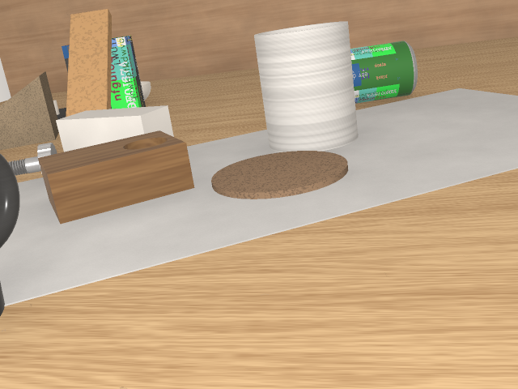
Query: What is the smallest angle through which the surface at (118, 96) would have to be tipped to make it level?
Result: 90°
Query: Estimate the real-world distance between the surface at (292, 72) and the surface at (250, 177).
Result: 8.7 centimetres
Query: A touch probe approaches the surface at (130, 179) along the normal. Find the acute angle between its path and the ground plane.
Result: 0°
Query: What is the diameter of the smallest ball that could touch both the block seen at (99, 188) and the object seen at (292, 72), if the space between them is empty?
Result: 7.8 centimetres
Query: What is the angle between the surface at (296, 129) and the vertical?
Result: 0°
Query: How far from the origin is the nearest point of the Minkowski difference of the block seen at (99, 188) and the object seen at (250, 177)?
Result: 1.2 centimetres
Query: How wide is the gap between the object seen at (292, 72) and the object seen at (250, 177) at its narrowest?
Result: 0.8 centimetres
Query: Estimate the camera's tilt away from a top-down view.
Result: 72°
